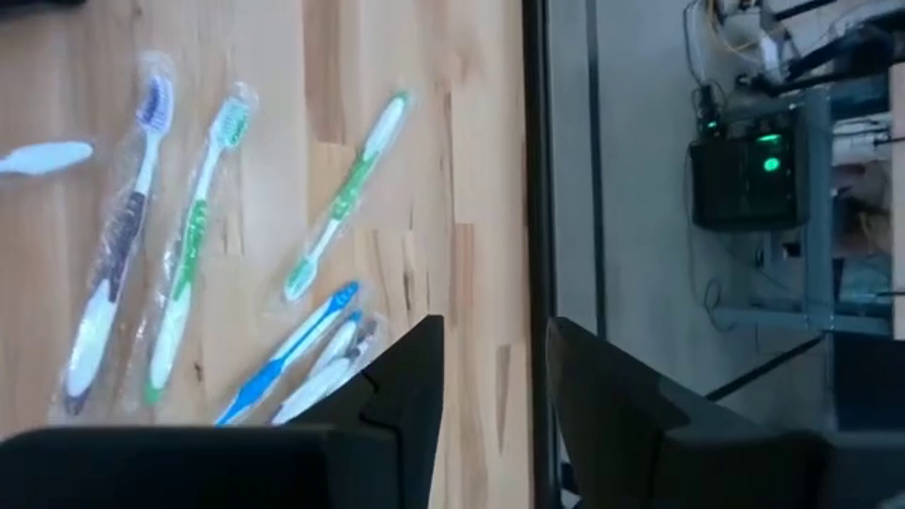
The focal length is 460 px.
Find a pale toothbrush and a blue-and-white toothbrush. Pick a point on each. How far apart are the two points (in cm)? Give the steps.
Pale toothbrush: at (385, 132), depth ≈ 35.4 cm
Blue-and-white toothbrush: at (156, 112), depth ≈ 25.2 cm
Gap across the image ≈ 11.4 cm
Depth gap = 35.4 - 25.2 = 10.2 cm
Straight-line distance = √(gap across the image² + depth gap²) = √(11.4² + 10.2²) = 15.3 cm
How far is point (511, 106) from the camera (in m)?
0.449
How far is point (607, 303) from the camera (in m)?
2.120
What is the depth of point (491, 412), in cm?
43.2
